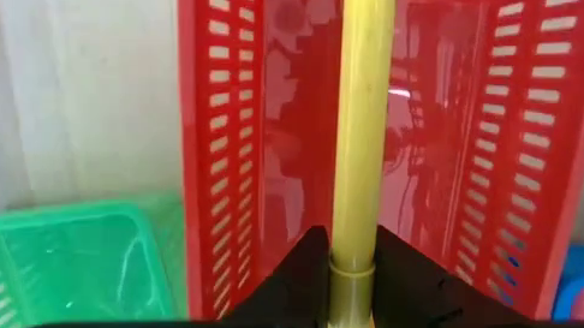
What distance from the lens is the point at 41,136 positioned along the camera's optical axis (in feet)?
0.560

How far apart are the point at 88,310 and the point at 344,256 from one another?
0.522 feet

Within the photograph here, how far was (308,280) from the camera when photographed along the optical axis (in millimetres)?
72

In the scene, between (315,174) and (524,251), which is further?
(315,174)

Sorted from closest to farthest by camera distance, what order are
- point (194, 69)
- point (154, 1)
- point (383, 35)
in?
point (383, 35) → point (194, 69) → point (154, 1)

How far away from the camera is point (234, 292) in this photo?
153 mm

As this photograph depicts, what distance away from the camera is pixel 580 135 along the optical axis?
10.0cm

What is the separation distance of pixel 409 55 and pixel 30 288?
0.200 metres

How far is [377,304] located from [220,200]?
0.066 metres

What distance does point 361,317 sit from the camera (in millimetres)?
84

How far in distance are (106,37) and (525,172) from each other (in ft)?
0.535

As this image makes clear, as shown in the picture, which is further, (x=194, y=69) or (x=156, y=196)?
(x=156, y=196)

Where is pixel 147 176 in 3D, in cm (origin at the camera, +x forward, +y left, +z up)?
(17.2, 6.2, -0.5)

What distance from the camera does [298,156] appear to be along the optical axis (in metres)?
0.163

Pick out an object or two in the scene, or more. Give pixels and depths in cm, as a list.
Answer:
- green basket (59, 260): 18.2 cm
- open red basket (227, 139): 13.2 cm

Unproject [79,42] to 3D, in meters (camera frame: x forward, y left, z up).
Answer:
(0.161, 0.084, 0.048)

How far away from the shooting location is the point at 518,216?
12.4 centimetres

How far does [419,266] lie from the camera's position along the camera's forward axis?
7.7 cm
